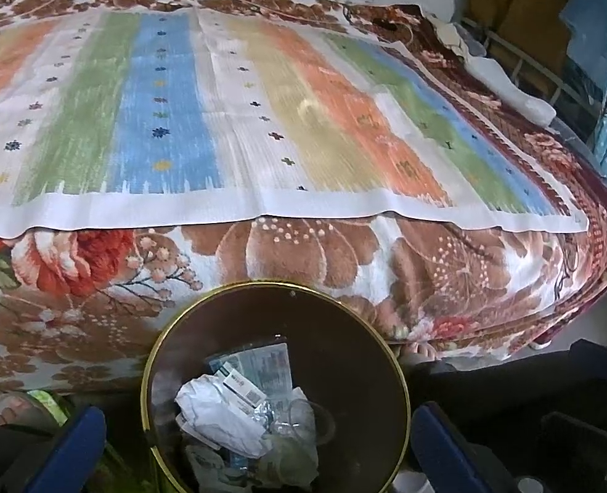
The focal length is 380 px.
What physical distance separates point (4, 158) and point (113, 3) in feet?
2.737

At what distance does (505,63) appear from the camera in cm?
116.8

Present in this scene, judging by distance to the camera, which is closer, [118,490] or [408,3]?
[118,490]

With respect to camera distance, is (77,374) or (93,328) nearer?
(93,328)

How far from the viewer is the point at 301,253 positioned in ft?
1.222

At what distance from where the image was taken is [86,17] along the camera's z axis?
2.449ft

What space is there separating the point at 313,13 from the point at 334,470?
1.264 meters

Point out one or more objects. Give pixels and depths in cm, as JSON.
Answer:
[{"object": "floral blanket", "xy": [313, 266], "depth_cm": 38.2}, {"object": "striped cloth", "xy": [159, 118], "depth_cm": 44.5}]

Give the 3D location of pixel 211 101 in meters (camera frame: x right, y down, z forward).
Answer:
(-0.126, -0.212, 0.509)

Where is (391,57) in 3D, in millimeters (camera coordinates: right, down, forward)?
(272, -566, 1010)

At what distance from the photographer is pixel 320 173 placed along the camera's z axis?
1.447 ft

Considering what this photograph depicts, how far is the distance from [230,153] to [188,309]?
186 millimetres

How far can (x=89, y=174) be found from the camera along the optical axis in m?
0.339

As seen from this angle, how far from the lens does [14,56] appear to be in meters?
0.539

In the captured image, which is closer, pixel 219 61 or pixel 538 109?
pixel 219 61

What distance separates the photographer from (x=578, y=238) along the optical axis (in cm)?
59.2

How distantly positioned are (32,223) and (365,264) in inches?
13.25

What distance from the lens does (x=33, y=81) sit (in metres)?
0.472
